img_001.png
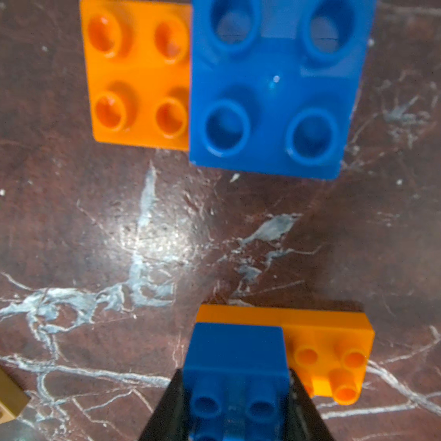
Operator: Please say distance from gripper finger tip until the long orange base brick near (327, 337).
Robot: Roughly 1.4 in
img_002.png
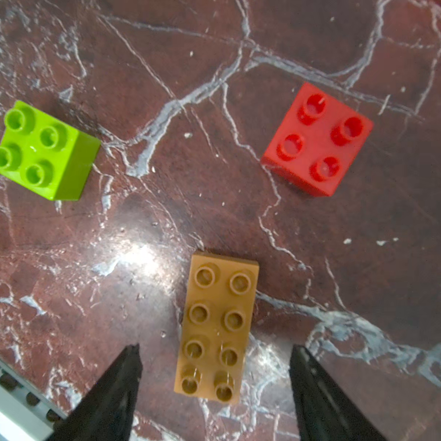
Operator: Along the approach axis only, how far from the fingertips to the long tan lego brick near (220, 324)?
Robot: Roughly 0.8 in
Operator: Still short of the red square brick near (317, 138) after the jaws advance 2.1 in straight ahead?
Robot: No
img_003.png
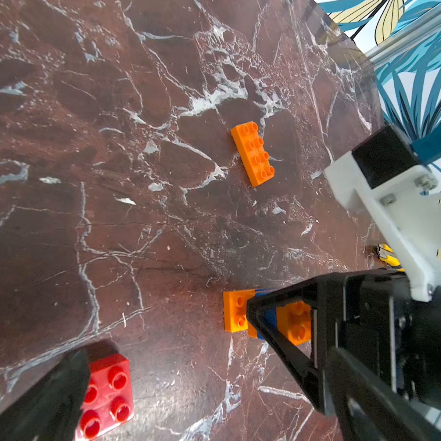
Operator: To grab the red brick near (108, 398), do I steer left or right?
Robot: Left
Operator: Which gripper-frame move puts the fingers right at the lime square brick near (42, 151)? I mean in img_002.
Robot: 3.0 in left, then 2.5 in up, then 1.8 in forward
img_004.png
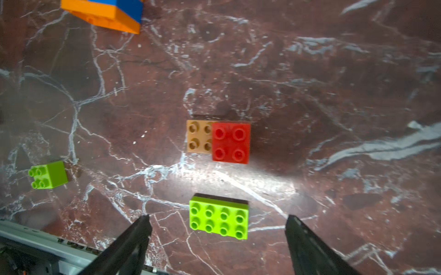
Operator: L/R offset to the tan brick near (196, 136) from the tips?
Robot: 0.8 in left
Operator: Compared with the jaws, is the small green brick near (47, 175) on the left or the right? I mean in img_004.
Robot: Left
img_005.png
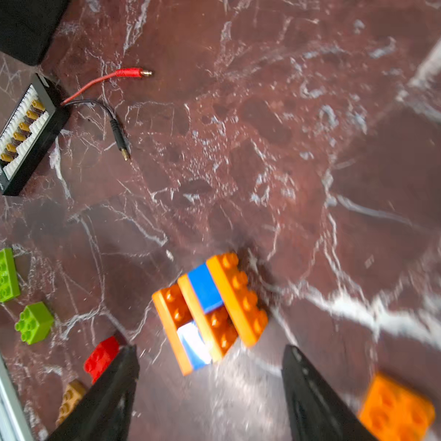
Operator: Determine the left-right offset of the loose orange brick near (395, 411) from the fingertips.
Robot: 4.6 in right
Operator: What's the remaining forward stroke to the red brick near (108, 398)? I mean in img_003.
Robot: Roughly 0.8 in
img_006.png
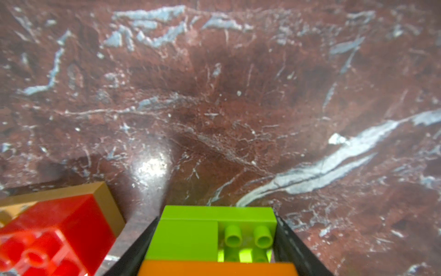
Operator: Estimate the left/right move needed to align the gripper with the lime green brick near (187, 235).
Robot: 0.6 in left
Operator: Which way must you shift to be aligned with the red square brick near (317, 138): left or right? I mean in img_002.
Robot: Right
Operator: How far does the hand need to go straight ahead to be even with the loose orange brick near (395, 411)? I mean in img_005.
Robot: Roughly 1.0 in
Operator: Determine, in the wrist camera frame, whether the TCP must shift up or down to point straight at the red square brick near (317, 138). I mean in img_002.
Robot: Up
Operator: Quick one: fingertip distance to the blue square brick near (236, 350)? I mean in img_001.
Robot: Roughly 0.7 in
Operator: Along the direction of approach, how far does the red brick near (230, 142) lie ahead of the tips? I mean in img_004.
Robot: Roughly 2.0 in
